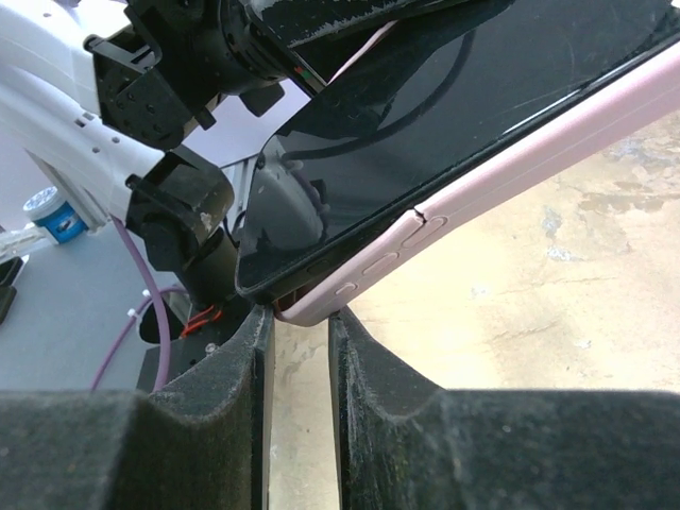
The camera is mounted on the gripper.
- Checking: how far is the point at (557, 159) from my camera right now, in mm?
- Roughly 94 mm.
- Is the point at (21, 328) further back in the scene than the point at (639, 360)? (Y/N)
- Y.
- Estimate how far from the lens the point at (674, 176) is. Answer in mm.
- Roughly 394 mm.
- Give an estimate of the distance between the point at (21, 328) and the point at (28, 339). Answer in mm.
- Roughly 34 mm.
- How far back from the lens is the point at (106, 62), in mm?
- Roughly 264 mm.
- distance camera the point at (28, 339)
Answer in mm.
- Roughly 528 mm.
